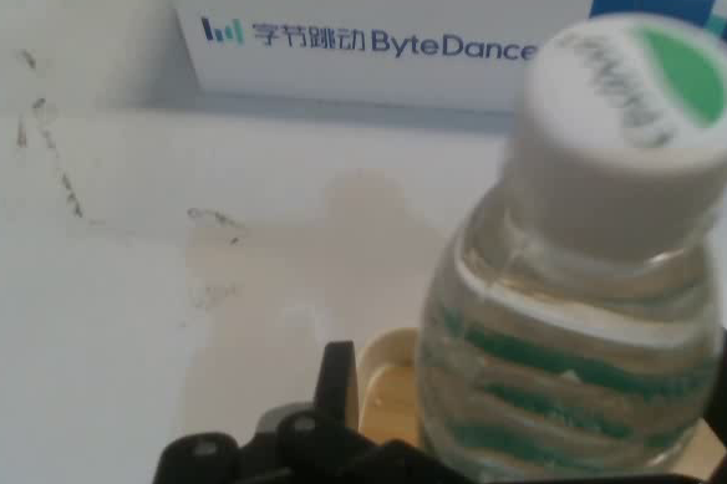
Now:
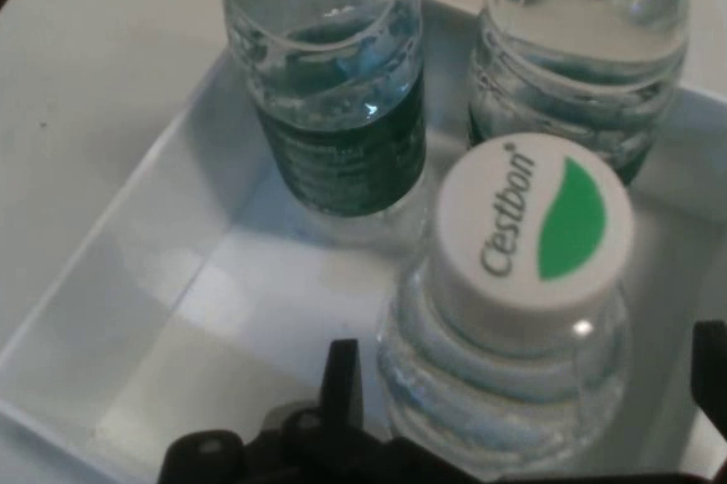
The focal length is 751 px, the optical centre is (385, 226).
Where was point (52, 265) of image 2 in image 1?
[121, 16]
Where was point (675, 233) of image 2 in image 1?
out of view
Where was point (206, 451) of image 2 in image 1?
on the gripper
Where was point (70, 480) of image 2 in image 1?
[204, 113]
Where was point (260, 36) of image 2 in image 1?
out of view
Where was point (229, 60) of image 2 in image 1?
out of view
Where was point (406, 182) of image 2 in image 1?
out of view
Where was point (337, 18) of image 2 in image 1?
out of view
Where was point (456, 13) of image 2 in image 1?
out of view
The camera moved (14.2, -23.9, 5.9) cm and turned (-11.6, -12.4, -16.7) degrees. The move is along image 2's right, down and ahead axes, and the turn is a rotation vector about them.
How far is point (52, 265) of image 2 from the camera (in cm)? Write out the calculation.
In image 1: (121, 16)
Lens distortion: small
Without the rotation = (121, 16) rotated by (11.6, 12.4, 16.7) degrees = (372, -194)
Parallax in y = -194 - 265 = -459 px
Pixels from centre = -194 - 226 = -420 px
Depth = (focal length × move down - pixels from centre × move ahead) / parallax = (751 × (-23.9) - (-420) × 5.9) / (-459) = (-17948.9 - (-2478)) / (-459) = -15470.9 / (-459) = 33.7 cm
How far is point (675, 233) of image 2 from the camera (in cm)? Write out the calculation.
In image 1: out of view, so can't triangulate
Estimated depth ≈ 32.5 cm
